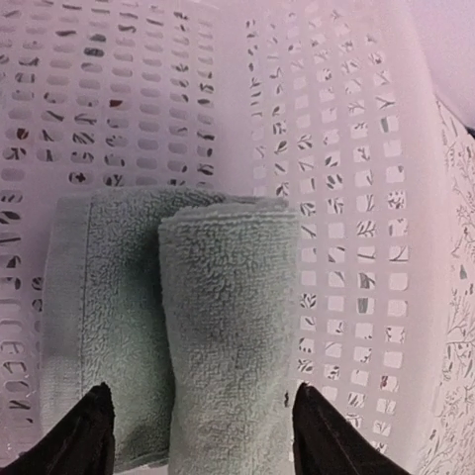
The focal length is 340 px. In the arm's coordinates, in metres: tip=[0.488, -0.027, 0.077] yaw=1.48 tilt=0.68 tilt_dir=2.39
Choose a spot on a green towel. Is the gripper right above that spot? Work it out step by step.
Green towel: pixel (227, 254)
Where the gripper would land: (180, 383)
Gap right in the image ~ 0.013 m
Gap up in the image ~ 0.045 m
Image right, in the arm's axes = (cos(yaw), sin(yaw)) = (cos(1.48), sin(1.48)) = (0.091, 0.996)
Image up, in the arm's axes = (-sin(yaw), cos(yaw)) = (-0.996, 0.091)
Move = gap right * image right + gap up * image up = 0.013 * (0.091, 0.996) + 0.045 * (-0.996, 0.091) = (-0.044, 0.017) m
New position = tip + move = (0.488, -0.027) + (-0.044, 0.017) = (0.444, -0.010) m
Distance to move = sqrt((-0.044)**2 + 0.017**2) = 0.047 m
Lined up (within 0.02 m)? 0.047 >= 0.02, so no
